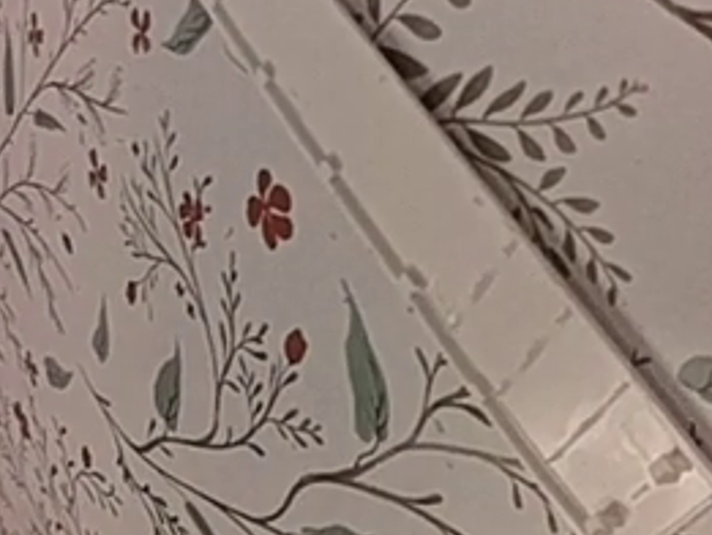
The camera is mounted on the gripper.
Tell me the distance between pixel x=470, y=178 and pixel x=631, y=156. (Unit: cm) about 3.0 centimeters
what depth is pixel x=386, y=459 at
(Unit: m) about 0.180 meters
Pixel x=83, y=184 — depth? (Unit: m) about 0.276 meters
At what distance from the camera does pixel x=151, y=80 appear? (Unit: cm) about 22.6 centimeters
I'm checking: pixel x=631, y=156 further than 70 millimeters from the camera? yes
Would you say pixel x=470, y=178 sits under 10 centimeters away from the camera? no
